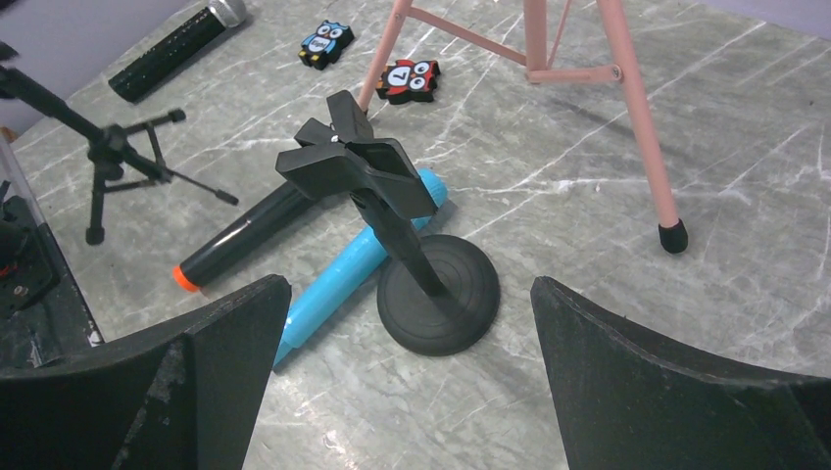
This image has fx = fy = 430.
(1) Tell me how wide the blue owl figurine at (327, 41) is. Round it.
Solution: Looks like 0.07 metres.
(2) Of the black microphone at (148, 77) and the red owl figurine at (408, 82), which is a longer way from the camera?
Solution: The farther one is the black microphone.
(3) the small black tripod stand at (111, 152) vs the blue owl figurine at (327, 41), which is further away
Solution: The blue owl figurine, by depth.
